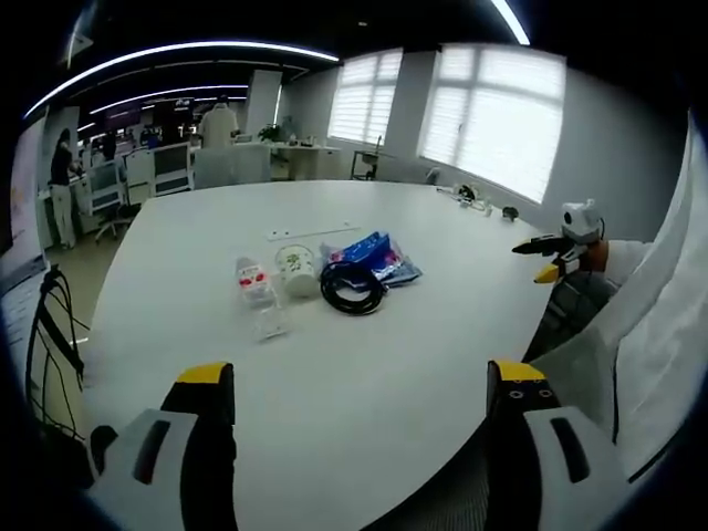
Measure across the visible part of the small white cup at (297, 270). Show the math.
True size ≈ 5.6 cm
Edges: (281, 274), (313, 268)
Size in the image = √((313 - 281)² + (274 - 268)²) = 33 px
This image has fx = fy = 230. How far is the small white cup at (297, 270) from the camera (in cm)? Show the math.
Distance = focal length · true size / size in the image = 230 · 5.6 / 33 = 39.0 cm
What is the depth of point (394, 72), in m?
2.744
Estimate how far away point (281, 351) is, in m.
0.297
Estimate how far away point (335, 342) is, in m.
0.332
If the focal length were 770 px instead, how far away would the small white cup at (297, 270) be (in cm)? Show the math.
Distance = focal length · true size / size in the image = 770 · 5.6 / 33 = 130.7 cm
